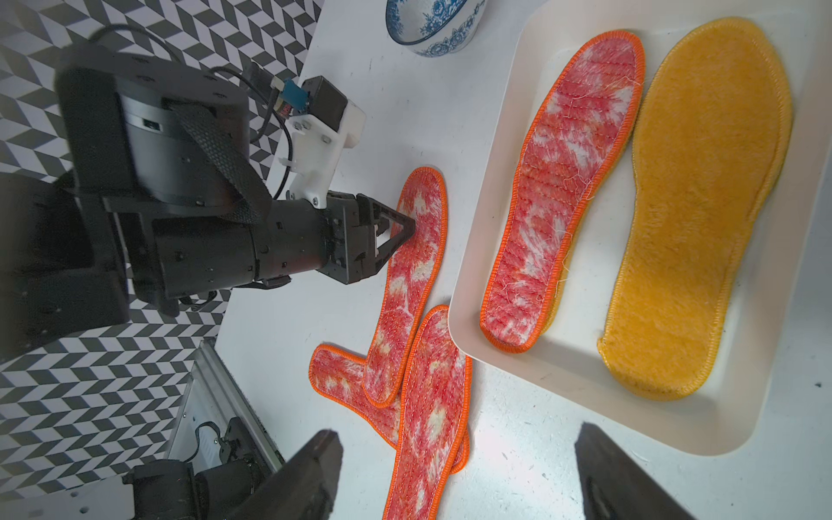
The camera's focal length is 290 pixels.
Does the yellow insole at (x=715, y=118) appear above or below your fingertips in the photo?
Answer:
above
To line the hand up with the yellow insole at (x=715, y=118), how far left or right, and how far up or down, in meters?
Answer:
0.179 right and 0.087 up
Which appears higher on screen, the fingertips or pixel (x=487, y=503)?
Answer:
the fingertips
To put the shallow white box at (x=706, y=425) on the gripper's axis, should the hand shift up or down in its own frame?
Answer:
down
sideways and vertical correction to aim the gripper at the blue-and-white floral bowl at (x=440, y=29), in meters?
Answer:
0.002 right and 0.158 up
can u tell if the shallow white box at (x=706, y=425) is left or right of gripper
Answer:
right
